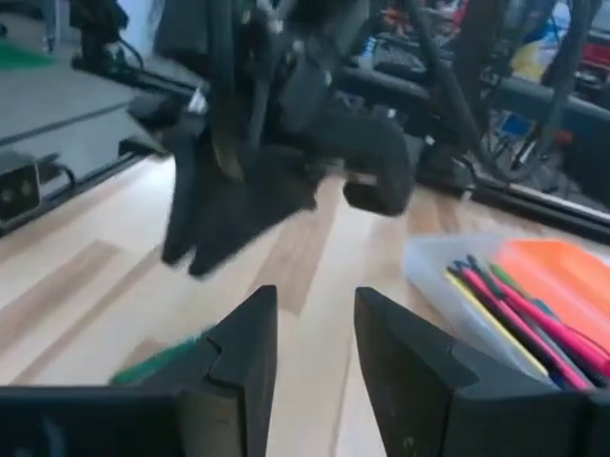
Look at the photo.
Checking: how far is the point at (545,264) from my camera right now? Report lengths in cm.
50.9cm
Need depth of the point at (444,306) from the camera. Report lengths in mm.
361mm
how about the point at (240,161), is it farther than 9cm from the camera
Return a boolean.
true
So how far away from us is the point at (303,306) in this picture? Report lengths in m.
0.332m
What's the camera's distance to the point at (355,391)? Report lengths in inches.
10.8in
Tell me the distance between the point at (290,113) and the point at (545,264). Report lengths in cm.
42.9cm
